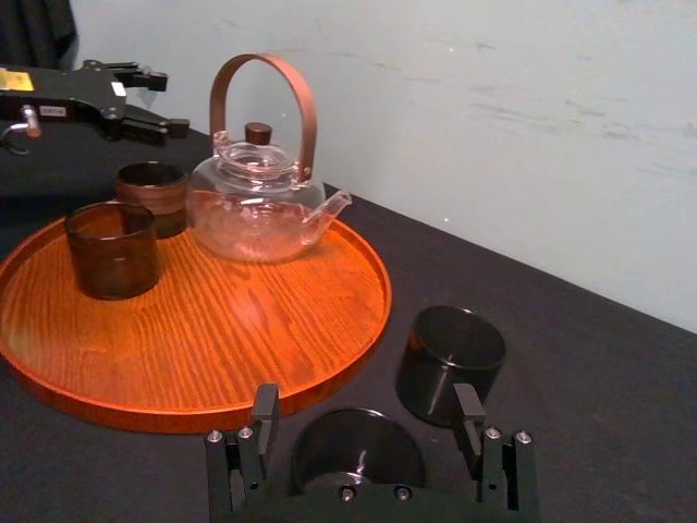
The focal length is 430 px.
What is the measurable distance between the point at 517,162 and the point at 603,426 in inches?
12.03

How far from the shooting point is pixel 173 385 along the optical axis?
290 millimetres

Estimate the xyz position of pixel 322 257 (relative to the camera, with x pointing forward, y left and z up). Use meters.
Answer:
(0.461, 0.030, 0.011)

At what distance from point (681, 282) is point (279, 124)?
1.883 ft

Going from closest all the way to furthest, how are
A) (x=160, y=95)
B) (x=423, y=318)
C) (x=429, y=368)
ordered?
(x=429, y=368)
(x=423, y=318)
(x=160, y=95)

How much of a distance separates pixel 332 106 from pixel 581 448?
0.52m

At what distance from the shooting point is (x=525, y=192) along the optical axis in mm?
512

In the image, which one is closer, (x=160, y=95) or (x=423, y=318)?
(x=423, y=318)

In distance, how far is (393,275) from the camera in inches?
18.10

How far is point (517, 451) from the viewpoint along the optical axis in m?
0.14

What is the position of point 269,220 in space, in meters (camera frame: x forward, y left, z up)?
(0.407, 0.077, 0.045)

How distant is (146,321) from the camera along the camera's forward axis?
0.34 meters

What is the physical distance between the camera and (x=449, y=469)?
0.890 ft

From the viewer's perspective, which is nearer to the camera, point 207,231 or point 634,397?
point 634,397

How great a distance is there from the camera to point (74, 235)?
32.2 centimetres

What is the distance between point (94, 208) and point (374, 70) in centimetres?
38.2

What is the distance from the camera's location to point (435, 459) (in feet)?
0.91

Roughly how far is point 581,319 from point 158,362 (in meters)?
0.40

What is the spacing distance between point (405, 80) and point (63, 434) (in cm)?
50.7

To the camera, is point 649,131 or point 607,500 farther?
point 649,131

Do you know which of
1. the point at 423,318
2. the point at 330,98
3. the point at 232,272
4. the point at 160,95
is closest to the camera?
the point at 423,318

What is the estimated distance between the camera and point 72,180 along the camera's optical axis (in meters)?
0.53

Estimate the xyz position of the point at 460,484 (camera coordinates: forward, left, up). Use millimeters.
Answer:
(264, -68, -134)
